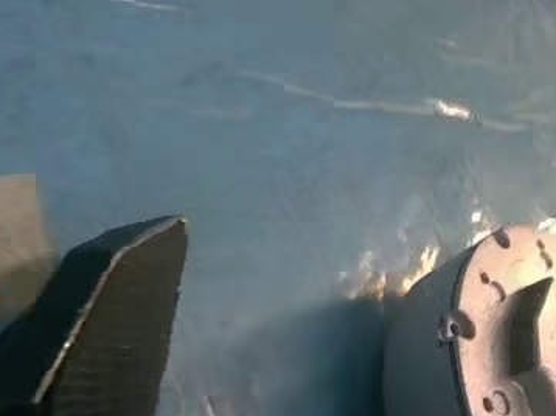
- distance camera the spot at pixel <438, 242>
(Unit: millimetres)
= 215
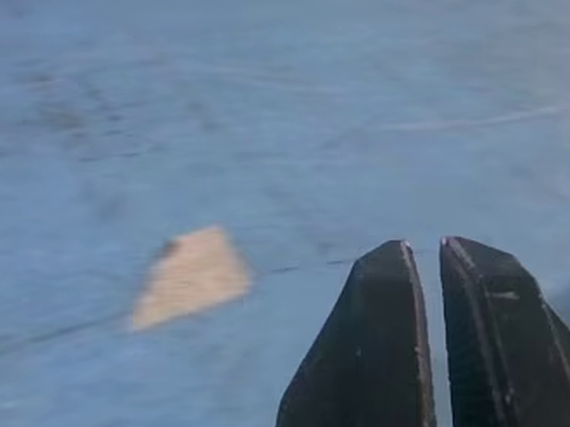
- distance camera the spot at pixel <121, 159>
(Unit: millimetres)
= 199
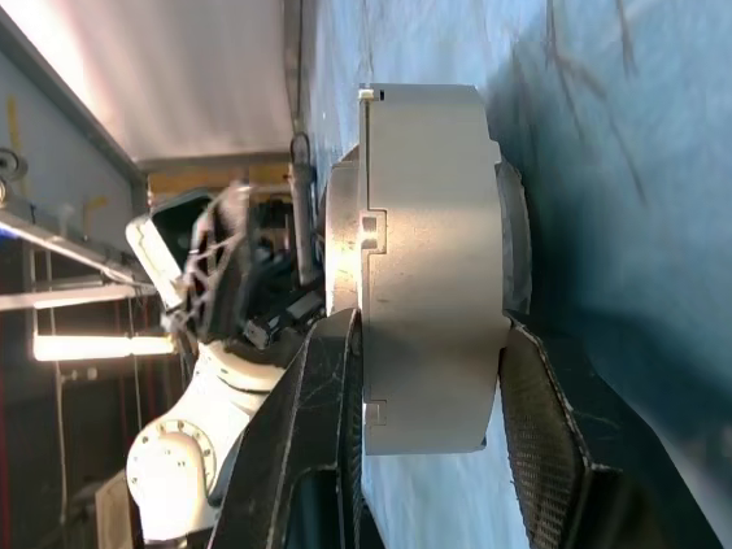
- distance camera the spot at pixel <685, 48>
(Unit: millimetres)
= 73
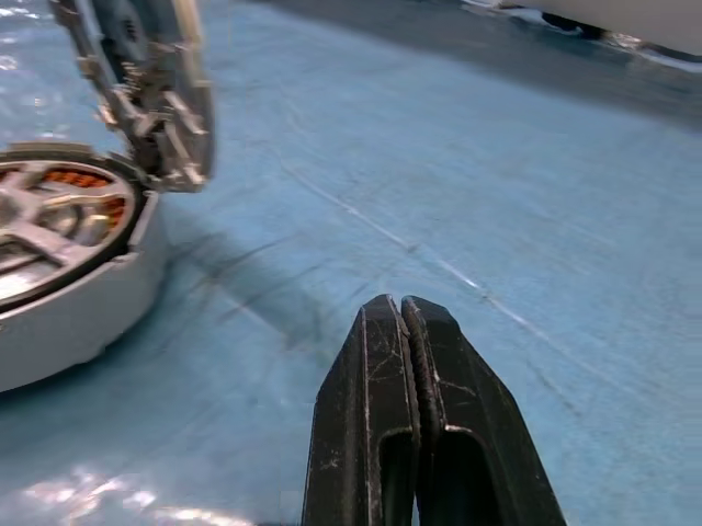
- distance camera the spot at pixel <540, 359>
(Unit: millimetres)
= 142
